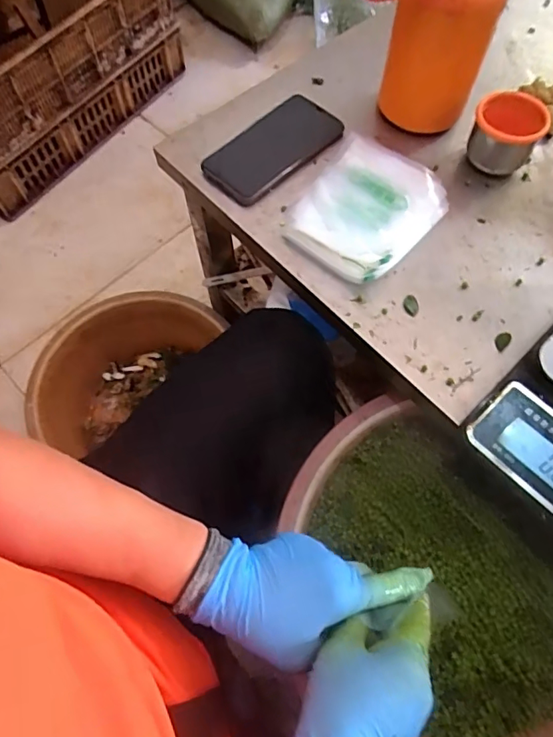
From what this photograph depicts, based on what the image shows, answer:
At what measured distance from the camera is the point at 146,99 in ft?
4.284

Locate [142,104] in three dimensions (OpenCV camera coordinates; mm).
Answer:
(-344, -678, 1304)

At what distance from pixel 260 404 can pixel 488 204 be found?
31.8 cm

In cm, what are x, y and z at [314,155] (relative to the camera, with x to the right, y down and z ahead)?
(4.2, -23.4, 55.8)

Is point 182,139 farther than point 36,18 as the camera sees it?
No

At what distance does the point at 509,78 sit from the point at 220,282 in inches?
17.54

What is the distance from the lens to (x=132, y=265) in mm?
1084

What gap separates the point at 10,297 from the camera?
3.420 feet

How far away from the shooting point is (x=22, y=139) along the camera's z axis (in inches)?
42.22

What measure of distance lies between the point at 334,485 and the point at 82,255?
2.773 feet

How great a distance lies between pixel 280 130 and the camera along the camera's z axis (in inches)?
22.33

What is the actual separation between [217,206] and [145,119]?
0.919 m

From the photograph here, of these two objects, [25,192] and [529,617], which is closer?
[529,617]

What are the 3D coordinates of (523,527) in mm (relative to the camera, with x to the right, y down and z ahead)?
(237, 153, 488)

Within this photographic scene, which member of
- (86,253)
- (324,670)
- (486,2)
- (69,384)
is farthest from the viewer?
(86,253)

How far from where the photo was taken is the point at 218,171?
21.41 inches

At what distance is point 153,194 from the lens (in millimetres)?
1146

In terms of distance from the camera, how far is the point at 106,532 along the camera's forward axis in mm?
335

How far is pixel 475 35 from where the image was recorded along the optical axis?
0.470 meters

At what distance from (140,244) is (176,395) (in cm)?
69.7

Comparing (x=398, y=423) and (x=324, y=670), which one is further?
(x=398, y=423)

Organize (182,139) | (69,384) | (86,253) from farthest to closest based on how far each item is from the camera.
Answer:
1. (86,253)
2. (69,384)
3. (182,139)

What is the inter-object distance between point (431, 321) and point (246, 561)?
26.4 centimetres
